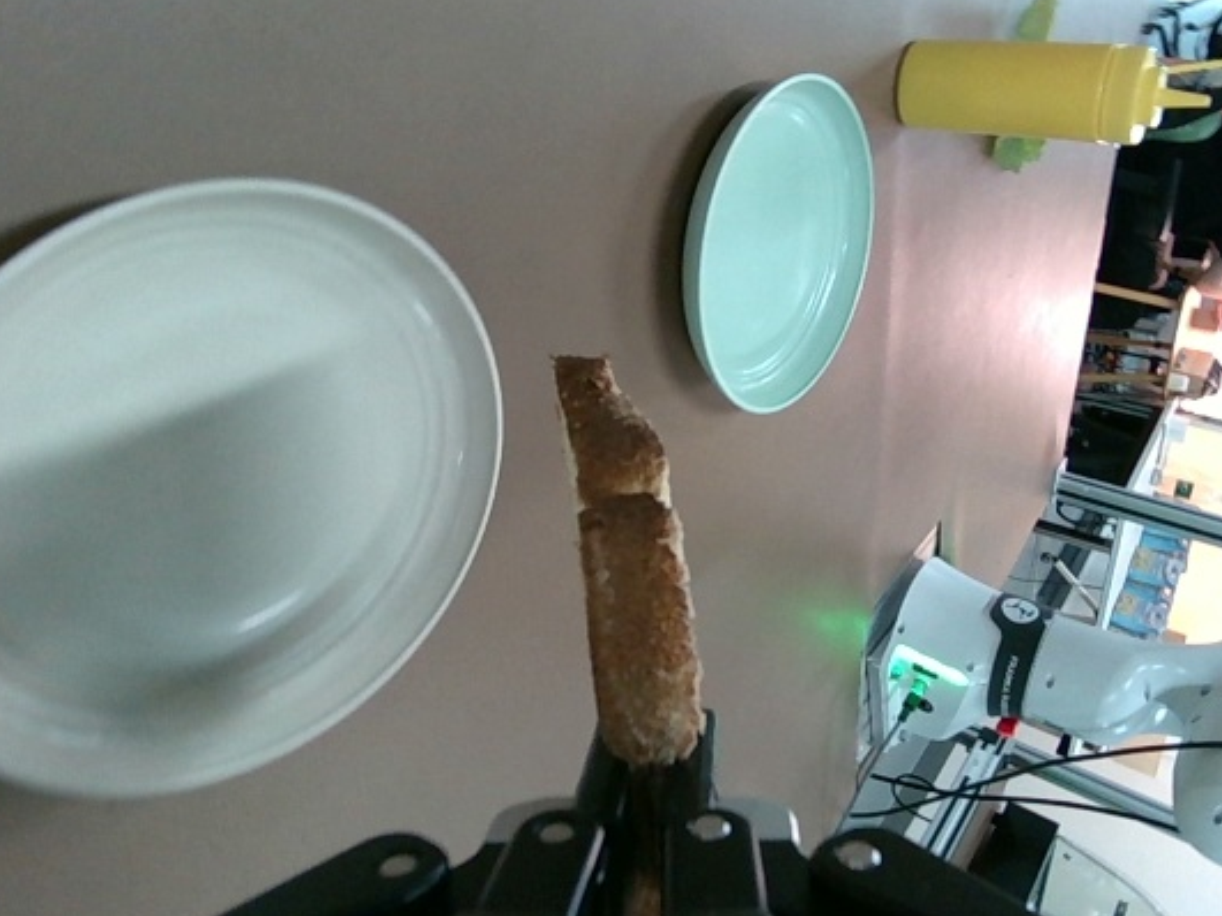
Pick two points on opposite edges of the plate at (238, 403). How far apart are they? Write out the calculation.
True size ≈ 19.8 cm
Edge pixels: (235, 180), (235, 774)
Size in pixels = 774 - 180 = 594 px
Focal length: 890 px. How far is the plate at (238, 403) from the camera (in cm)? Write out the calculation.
Distance = focal length * true size / size in pixels = 890 * 19.8 / 594 = 29.7 cm
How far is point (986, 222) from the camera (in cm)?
90.9
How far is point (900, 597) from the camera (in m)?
0.944
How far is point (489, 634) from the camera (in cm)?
43.2
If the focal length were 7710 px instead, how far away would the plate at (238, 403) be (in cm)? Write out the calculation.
Distance = focal length * true size / size in pixels = 7710 * 19.8 / 594 = 257.0 cm
